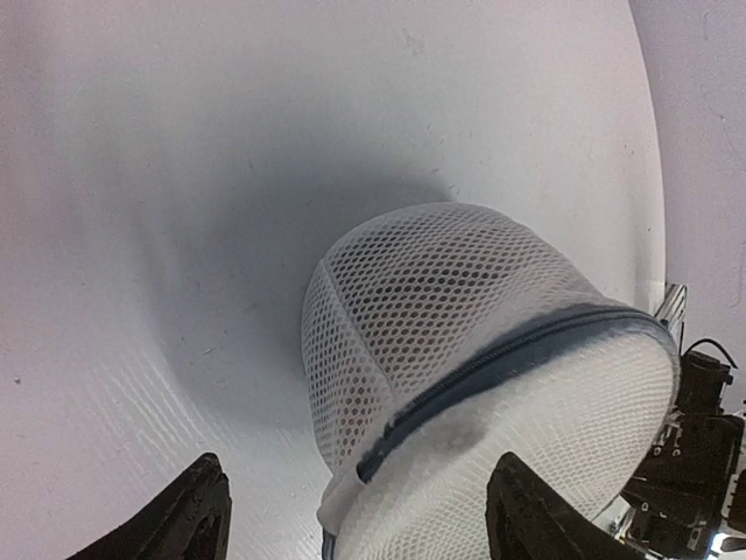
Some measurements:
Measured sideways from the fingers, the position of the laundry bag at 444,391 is 2cm right.
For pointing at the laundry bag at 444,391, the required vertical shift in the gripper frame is up.
